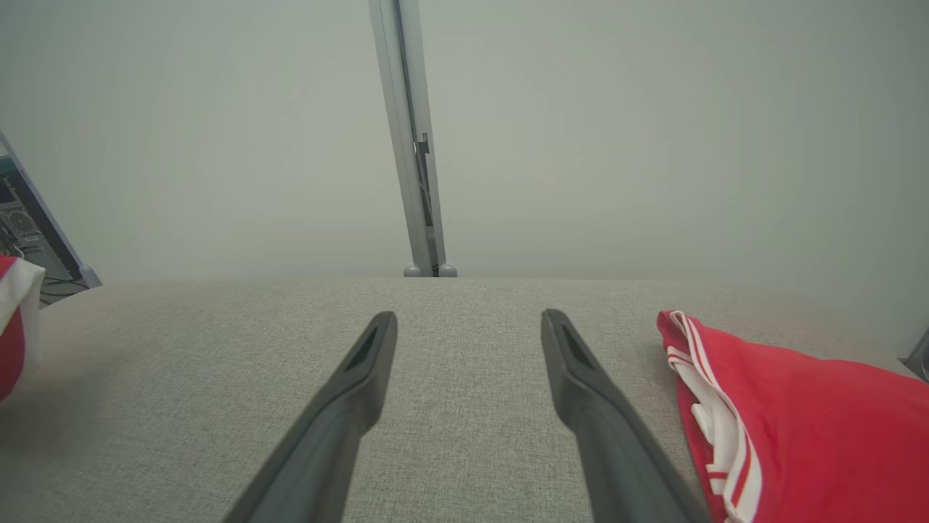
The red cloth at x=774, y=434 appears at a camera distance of 0.199 m.
